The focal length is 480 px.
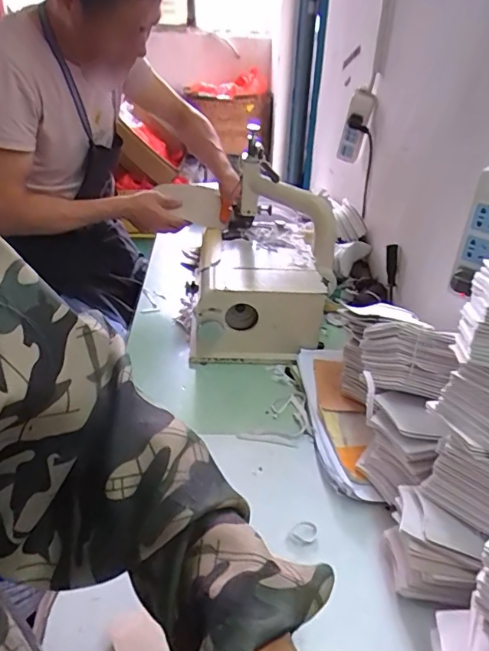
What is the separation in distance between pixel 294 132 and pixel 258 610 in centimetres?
275.6

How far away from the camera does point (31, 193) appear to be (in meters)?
0.91

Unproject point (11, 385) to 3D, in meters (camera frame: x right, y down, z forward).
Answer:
(-0.126, 0.032, 0.260)

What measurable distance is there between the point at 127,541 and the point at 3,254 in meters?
0.20

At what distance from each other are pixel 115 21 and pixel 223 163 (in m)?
0.34

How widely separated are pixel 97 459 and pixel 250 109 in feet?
9.05

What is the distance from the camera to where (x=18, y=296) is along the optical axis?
0.939 feet

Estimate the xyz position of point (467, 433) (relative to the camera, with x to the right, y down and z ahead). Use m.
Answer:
(0.220, 0.107, 0.476)

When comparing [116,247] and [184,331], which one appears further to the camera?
[116,247]

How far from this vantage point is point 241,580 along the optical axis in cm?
25.4

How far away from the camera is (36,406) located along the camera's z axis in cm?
27.7

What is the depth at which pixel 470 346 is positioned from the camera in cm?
45.5

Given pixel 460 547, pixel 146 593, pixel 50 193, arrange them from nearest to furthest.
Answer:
pixel 146 593 < pixel 460 547 < pixel 50 193

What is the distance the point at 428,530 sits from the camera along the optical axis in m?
0.50

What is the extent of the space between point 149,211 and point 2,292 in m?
0.75

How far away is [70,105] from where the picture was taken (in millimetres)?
891

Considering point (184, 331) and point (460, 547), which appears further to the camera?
point (184, 331)

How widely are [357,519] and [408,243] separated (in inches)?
30.65

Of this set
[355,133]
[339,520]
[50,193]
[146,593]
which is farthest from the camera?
[355,133]

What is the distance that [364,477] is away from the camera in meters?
0.64

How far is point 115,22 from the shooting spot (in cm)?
80.3

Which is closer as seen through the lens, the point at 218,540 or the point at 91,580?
the point at 218,540

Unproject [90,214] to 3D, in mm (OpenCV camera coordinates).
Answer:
(-305, -220, 952)
